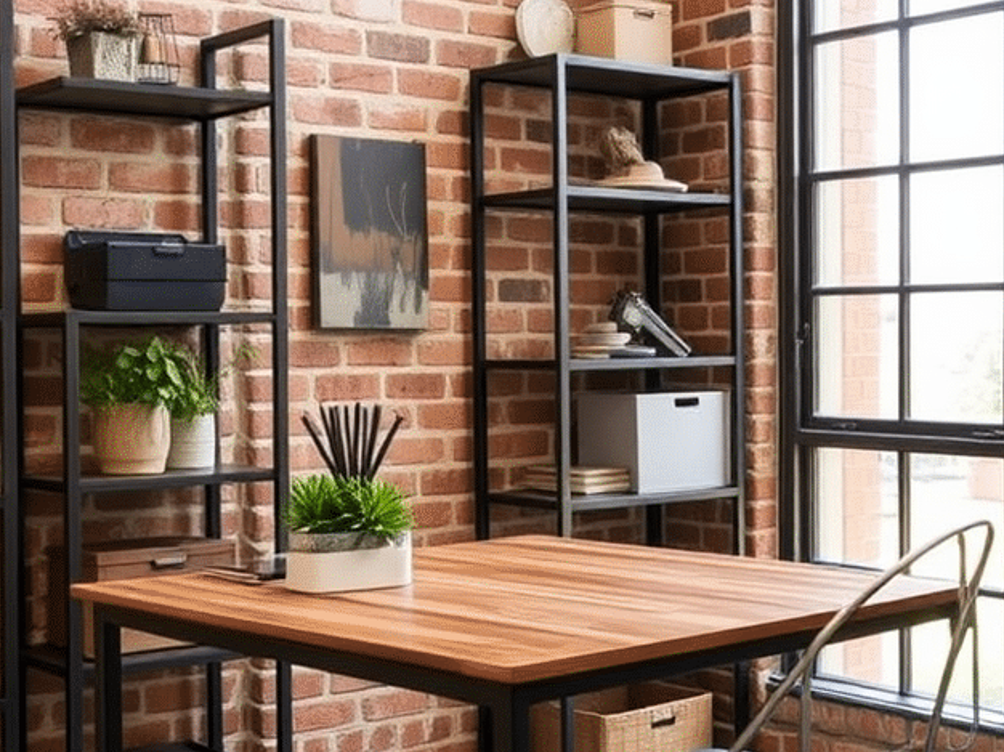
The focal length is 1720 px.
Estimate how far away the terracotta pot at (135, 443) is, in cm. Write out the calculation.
Edges: (92, 438), (170, 438)
Physical span ≈ 15.5 cm
Span in the image = 170 - 92 = 78 px
Depth = focal length · physical span / span in the image = 1720 · 15.5 / 78 = 341.8 cm
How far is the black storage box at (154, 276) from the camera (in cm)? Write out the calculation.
Edges: (64, 269), (225, 274)
Physical span ≈ 32.0 cm
Span in the image = √((225 - 64)² + (274 - 269)²) = 161 px
Depth = focal length · physical span / span in the image = 1720 · 32.0 / 161 = 341.9 cm
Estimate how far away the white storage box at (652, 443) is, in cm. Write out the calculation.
Edges: (575, 440), (729, 440)
Physical span ≈ 37.2 cm
Span in the image = 729 - 575 = 154 px
Depth = focal length · physical span / span in the image = 1720 · 37.2 / 154 = 415.5 cm
